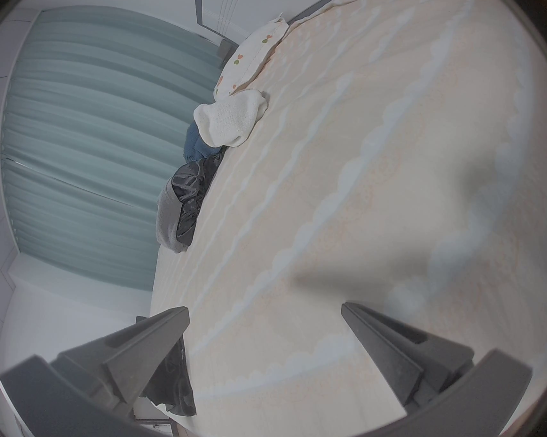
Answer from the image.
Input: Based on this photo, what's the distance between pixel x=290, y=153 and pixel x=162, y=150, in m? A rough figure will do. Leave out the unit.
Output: 1.57
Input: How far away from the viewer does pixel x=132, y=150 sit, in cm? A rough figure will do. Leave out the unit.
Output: 113
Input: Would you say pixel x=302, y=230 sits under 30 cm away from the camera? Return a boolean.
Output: True
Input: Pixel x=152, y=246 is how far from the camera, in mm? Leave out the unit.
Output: 1747
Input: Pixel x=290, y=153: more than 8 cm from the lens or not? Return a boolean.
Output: True
